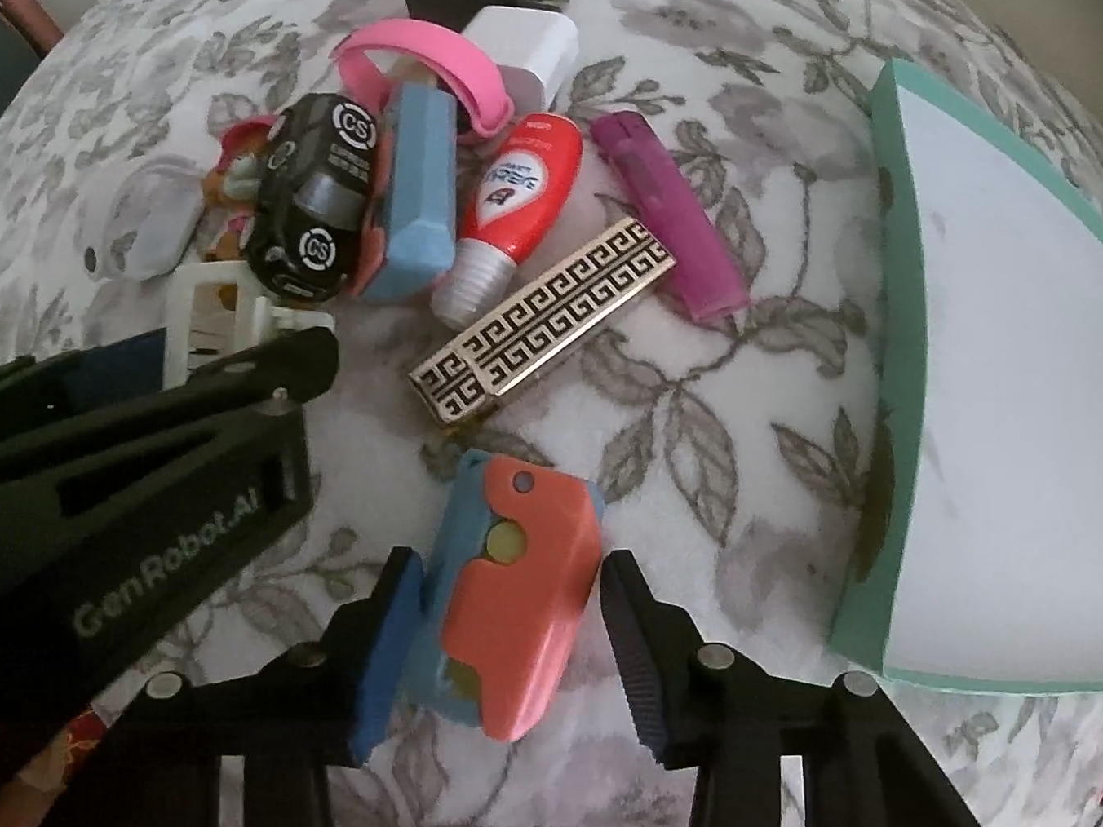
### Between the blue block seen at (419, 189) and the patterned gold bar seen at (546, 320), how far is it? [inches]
Close to 1.9 in.

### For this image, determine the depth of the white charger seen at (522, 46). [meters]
Approximately 0.138 m.

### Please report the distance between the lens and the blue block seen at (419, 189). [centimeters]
The depth is 11.9 cm.

